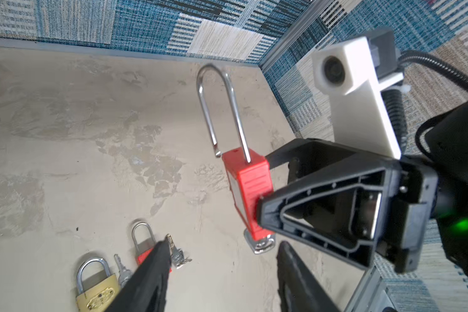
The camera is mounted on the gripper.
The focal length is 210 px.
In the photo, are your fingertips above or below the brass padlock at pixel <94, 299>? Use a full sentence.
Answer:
The fingertips appear above the brass padlock at pixel <94, 299> in the photo.
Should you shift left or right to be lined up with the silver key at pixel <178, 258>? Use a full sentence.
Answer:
From the hand's current position, the silver key at pixel <178, 258> is to the left.
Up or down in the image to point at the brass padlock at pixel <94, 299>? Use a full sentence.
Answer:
To face the brass padlock at pixel <94, 299> head-on, the arm should shift in its camera frame down.
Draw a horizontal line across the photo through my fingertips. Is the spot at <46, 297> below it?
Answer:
Yes.
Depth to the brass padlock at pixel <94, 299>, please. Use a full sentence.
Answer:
From the viewpoint of this photo, the brass padlock at pixel <94, 299> is 0.274 m away.
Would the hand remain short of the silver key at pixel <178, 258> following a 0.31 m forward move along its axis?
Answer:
No
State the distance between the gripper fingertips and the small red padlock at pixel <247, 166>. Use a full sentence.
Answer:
From the fingertips, the distance to the small red padlock at pixel <247, 166> comes to 0.046 m.
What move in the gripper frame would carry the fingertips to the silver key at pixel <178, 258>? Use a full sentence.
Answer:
The gripper should go 0.075 m to the left, 0.255 m down and 0.174 m forward.
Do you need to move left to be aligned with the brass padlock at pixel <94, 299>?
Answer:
Yes
